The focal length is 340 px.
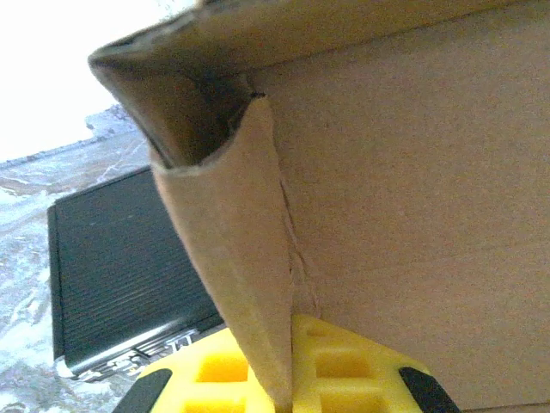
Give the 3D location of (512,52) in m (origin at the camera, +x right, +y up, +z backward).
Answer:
(0.047, 0.031, -0.067)

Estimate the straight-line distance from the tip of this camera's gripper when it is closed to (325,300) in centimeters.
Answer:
1.6

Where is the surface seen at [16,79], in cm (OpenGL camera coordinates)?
(-35.9, 17.4, -45.6)

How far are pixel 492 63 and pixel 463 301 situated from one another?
67 mm

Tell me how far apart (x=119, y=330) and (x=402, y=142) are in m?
0.303

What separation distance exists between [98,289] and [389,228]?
0.314 metres

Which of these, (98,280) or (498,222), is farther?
(98,280)

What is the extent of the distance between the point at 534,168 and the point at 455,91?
0.031 metres

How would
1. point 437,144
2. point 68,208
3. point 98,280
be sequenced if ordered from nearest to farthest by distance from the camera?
1. point 437,144
2. point 98,280
3. point 68,208

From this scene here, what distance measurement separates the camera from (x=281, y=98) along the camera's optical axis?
0.233ft

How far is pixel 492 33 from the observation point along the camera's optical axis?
6.5 cm

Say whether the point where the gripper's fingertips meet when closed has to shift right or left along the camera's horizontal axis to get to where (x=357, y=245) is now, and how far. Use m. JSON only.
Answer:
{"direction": "right", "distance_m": 0.020}

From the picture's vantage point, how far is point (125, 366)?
305 millimetres

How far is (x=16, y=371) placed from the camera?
34.5 cm

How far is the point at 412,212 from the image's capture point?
3.40 inches

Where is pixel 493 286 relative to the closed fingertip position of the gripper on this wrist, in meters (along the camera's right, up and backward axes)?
(0.062, 0.012, -0.005)

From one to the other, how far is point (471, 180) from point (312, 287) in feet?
0.164

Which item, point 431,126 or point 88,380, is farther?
point 88,380

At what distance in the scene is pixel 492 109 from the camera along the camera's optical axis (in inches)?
2.88

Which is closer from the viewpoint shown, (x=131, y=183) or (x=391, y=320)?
(x=391, y=320)

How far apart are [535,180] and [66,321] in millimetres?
356

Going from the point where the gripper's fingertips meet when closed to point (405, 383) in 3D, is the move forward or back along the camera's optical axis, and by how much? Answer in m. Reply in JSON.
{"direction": "back", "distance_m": 0.035}

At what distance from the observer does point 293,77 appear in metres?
0.069

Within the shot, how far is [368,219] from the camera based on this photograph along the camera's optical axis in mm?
87

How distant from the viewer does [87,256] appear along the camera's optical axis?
340 mm

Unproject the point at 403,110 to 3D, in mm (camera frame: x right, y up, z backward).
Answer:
(27, 21, -73)

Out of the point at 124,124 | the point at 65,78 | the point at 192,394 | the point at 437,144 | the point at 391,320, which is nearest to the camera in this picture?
the point at 192,394
